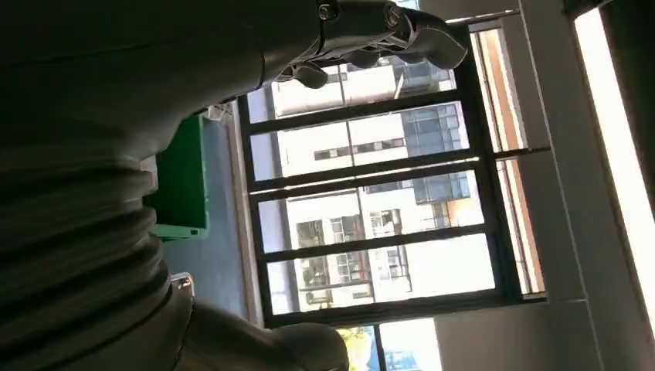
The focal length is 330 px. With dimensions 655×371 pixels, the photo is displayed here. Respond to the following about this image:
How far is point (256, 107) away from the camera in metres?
3.27

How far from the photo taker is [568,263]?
2.63 m

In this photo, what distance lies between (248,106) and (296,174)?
85.0 centimetres

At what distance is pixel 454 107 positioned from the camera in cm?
300.9

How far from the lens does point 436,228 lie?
2923mm

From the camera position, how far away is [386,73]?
3.13m

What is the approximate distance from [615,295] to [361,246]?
1872 mm

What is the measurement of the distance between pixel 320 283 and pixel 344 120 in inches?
60.08

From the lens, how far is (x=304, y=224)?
308.0cm

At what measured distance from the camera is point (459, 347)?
272.4 cm

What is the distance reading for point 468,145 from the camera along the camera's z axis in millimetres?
2951

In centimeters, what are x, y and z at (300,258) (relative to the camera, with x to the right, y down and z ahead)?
(-29.8, 65.5, 304.5)

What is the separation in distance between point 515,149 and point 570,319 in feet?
4.74

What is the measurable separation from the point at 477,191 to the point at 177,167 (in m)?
2.81

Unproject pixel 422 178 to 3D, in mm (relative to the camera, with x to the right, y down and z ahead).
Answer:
(803, -75, 2993)

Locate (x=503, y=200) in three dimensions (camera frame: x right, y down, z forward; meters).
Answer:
(1.457, 0.114, 2.810)

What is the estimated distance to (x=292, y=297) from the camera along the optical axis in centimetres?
301.0

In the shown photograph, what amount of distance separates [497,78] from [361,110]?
4.067 ft
